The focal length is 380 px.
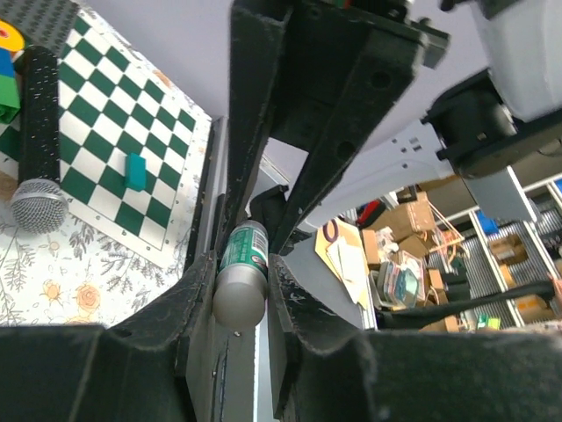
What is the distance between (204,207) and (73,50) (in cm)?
29.4

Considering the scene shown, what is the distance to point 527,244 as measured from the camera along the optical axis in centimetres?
384.6

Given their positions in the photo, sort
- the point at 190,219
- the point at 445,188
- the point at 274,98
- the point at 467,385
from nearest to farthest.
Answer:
the point at 467,385, the point at 274,98, the point at 190,219, the point at 445,188

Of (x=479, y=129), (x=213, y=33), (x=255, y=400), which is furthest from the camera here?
(x=213, y=33)

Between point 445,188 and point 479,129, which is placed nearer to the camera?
point 479,129

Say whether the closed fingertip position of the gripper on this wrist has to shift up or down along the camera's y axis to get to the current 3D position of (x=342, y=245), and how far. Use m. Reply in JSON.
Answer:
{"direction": "down", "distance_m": 0.067}

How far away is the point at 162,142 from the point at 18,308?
1.088ft

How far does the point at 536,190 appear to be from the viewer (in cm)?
402.4

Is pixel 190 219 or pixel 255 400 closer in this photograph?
pixel 255 400

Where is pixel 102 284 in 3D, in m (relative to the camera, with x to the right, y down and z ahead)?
(-0.197, 0.081, 0.397)

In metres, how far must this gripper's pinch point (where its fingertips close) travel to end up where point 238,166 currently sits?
0.048

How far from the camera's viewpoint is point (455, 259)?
3.994 metres

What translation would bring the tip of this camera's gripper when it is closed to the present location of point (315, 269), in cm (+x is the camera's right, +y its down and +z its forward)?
(8.8, 10.5, 67.4)

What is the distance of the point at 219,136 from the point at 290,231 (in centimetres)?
57.5

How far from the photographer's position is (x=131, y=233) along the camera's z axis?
0.458m

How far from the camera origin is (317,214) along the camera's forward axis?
49.2 cm

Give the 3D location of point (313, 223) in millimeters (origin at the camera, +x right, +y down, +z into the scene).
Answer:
(42, 17, 502)

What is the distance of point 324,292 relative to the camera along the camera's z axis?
812 millimetres

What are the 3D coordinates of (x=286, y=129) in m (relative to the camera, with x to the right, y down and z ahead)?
(0.002, -0.042, 0.200)

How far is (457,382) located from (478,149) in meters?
0.431

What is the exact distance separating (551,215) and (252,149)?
4525 millimetres

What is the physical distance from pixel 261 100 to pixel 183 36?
22.58 inches

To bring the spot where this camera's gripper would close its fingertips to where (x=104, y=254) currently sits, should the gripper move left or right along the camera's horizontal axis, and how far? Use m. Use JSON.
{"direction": "left", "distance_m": 0.186}

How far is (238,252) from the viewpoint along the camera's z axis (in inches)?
5.48

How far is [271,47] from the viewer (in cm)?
14.2

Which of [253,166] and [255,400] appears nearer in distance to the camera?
[253,166]

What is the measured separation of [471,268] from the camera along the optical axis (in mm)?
4050
